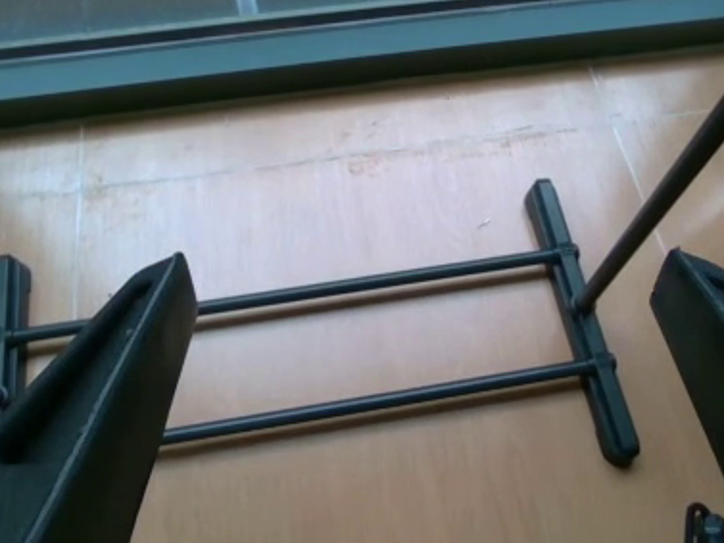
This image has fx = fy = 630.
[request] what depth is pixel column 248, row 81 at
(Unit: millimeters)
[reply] 984 mm.
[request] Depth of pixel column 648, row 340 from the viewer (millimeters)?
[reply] 824 mm.
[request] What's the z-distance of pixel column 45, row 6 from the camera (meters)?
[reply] 0.93 m.
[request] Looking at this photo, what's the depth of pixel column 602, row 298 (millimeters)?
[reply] 857 mm.
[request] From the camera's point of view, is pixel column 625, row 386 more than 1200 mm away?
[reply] No.
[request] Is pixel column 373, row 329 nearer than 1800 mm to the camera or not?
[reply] Yes.
